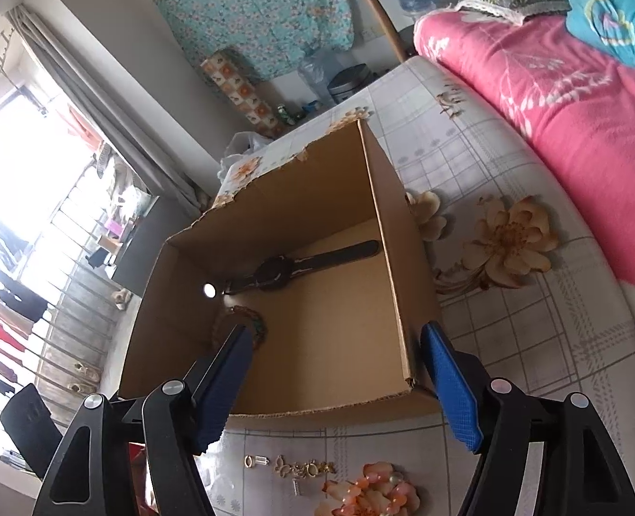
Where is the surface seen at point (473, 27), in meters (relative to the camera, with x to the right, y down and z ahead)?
(0.313, -0.481, 0.396)

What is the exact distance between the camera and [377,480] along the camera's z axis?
177 millimetres

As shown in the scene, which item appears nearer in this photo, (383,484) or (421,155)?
(383,484)

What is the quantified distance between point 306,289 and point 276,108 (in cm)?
208.1

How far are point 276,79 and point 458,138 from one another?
199.2 cm

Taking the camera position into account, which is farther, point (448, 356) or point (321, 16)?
point (321, 16)

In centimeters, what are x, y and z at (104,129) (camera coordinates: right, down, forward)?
(-139.1, -81.7, 136.8)

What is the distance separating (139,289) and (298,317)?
1.500 meters

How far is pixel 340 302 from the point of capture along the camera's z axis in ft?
0.960

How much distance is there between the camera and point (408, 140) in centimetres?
37.6

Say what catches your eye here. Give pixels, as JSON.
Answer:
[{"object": "pink blanket", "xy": [590, 124]}]

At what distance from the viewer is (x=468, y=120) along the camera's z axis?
1.037 feet

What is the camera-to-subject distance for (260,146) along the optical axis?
66.90 inches

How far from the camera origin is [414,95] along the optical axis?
0.438 meters

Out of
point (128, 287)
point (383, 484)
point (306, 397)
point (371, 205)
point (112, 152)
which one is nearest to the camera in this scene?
point (383, 484)

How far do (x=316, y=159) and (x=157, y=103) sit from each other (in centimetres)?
175.1

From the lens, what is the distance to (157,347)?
295 millimetres

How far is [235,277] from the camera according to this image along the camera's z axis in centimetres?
41.0
